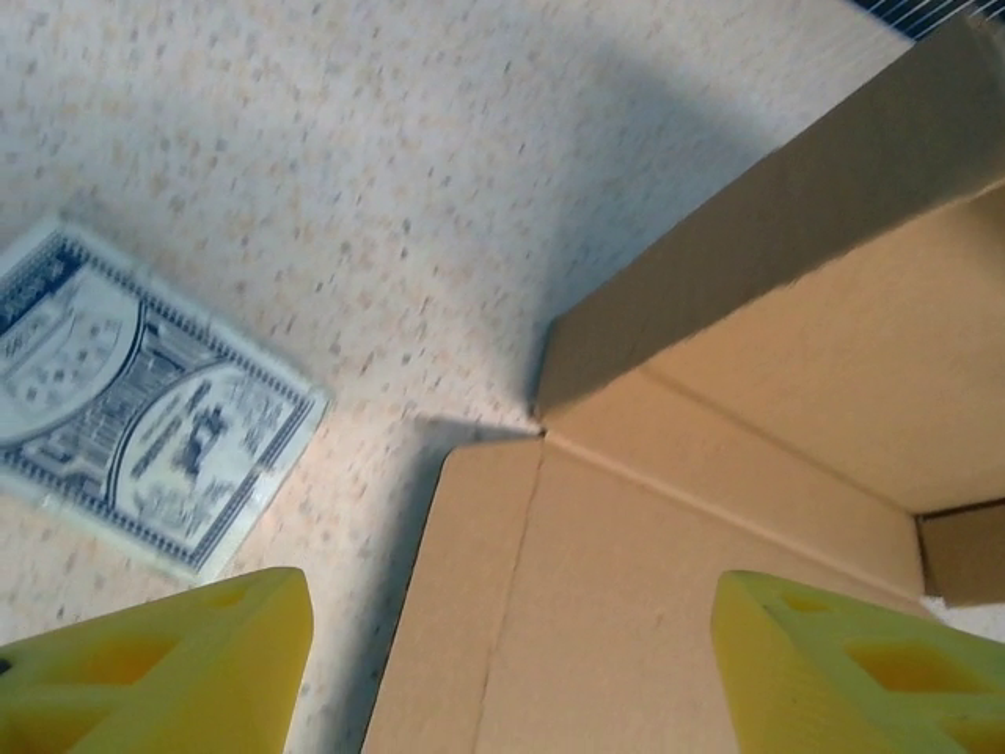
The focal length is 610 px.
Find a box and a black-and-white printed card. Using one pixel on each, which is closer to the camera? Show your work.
Box: pixel (660, 597), depth ≈ 25.5 cm
Black-and-white printed card: pixel (134, 393), depth ≈ 15.9 cm
Comparison: 15.9 < 25.5
Closer to the camera: black-and-white printed card
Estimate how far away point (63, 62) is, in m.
0.184
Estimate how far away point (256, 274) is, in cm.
20.0
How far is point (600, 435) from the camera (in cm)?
25.6
